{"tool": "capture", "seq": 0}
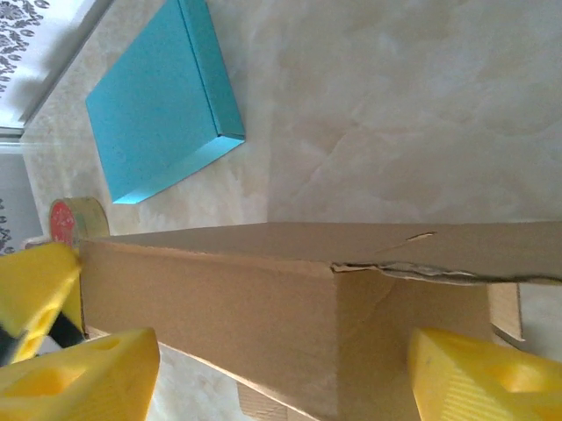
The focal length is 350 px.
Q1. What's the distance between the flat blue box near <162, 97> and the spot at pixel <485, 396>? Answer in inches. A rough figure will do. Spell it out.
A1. thirteen inches

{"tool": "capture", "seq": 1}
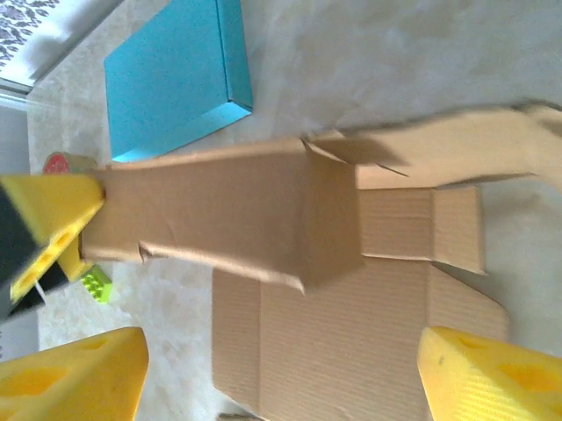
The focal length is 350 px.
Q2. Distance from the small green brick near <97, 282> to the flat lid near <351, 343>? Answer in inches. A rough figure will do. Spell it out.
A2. fourteen inches

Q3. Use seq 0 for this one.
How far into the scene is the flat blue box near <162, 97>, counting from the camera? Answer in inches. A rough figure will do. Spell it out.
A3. twelve inches

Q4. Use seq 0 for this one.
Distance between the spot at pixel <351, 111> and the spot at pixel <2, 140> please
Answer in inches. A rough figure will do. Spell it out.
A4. twenty-eight inches

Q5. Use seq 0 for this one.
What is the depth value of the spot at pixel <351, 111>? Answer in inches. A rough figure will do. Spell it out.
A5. nine inches

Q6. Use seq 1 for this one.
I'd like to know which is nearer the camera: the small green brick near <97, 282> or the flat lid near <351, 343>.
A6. the flat lid

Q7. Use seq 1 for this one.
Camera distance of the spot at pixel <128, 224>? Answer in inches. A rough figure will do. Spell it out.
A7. six inches

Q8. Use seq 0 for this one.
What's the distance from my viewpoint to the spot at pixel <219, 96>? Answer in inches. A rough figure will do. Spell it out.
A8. eleven inches

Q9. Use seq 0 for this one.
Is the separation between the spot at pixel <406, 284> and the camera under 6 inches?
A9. yep

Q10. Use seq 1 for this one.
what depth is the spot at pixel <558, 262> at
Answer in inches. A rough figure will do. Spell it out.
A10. seven inches

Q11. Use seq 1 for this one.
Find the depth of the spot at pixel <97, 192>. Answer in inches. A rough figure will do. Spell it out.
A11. seven inches

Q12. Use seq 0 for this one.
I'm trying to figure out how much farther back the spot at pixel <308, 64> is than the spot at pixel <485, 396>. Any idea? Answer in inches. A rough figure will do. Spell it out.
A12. seven inches

